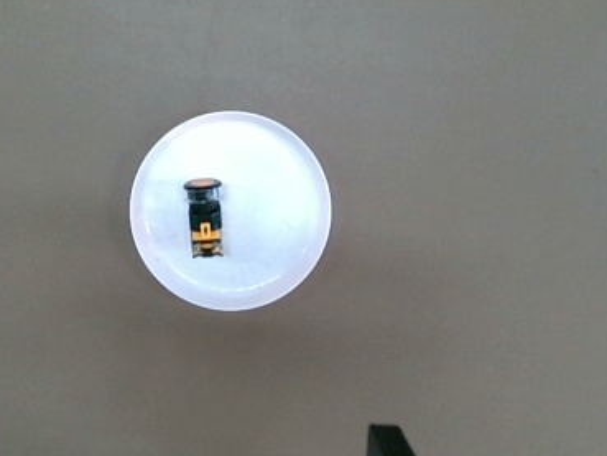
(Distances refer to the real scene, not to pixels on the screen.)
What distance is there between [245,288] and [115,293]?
0.127 meters

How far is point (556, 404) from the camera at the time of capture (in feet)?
2.193

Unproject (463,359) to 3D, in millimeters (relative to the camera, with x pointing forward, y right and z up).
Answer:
(650, 154, -129)

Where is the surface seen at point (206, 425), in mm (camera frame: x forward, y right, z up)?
(638, -98, -198)

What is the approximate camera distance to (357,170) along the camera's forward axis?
607 millimetres

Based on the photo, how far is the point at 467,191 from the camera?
2.037ft

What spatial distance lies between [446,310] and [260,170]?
0.743ft

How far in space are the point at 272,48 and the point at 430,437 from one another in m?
0.413

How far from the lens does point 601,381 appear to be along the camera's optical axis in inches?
26.30

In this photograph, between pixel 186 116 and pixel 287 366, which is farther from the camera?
pixel 287 366

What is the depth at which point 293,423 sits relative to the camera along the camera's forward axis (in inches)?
25.43

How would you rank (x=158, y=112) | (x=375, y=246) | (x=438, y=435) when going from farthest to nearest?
(x=438, y=435) > (x=375, y=246) > (x=158, y=112)

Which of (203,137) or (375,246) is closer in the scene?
(203,137)

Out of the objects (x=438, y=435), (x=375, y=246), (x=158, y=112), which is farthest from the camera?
(x=438, y=435)

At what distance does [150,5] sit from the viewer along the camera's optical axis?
1.838ft

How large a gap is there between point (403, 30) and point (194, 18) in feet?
0.625

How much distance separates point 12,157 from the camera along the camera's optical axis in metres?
0.572

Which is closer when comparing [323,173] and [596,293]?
[323,173]

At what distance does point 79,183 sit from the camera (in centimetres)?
58.3

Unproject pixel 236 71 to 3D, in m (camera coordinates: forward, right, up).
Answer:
(0.579, -0.063, 0.144)

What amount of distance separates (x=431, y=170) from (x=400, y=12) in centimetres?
14.8

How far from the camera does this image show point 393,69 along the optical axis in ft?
1.948

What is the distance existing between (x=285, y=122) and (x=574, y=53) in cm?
27.2
